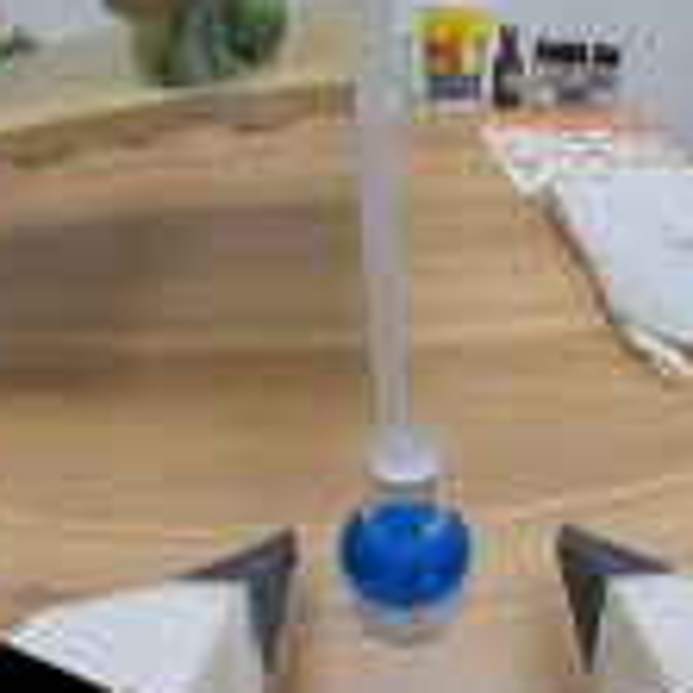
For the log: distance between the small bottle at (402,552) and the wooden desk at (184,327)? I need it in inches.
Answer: 8.6 inches
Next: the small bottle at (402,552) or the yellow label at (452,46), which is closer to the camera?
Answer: the small bottle
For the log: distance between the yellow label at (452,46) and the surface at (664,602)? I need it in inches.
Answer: 22.6 inches
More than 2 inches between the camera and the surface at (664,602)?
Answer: yes
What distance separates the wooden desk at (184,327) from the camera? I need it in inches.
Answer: 12.5 inches
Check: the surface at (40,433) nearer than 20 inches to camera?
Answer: yes
